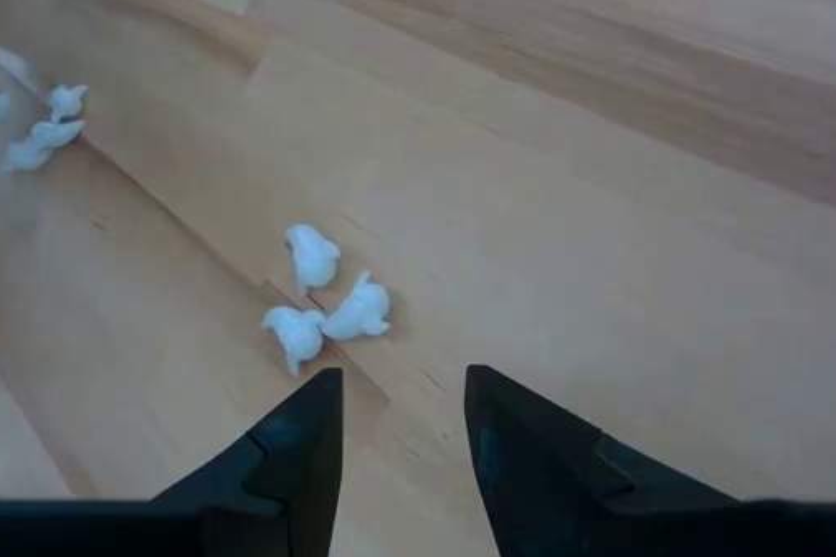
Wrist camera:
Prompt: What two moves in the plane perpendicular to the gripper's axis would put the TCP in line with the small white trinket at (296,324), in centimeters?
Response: left by 3.3 / down by 2.3

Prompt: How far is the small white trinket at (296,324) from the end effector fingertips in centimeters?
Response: 9.0

